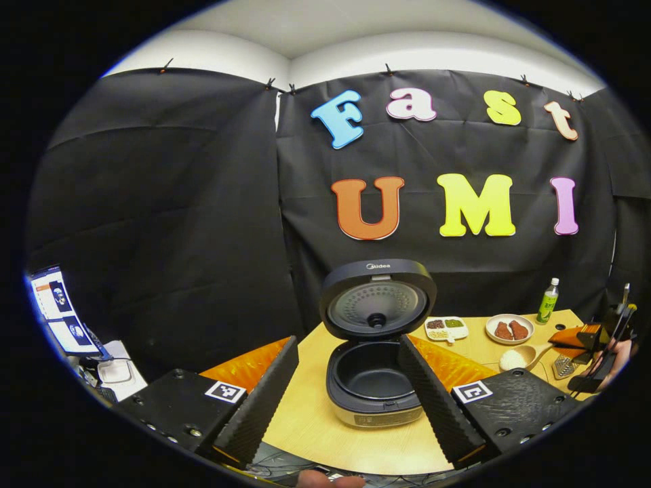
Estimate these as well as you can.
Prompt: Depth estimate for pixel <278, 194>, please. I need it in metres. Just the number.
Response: 0.980

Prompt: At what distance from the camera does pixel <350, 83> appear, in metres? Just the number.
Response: 0.786

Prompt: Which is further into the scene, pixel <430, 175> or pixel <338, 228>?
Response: pixel <338, 228>

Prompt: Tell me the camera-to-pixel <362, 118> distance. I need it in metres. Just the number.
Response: 0.820

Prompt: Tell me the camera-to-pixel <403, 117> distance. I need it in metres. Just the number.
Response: 0.741

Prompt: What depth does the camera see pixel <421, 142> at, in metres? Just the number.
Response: 0.744

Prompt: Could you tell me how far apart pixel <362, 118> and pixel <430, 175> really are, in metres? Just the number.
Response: 0.433

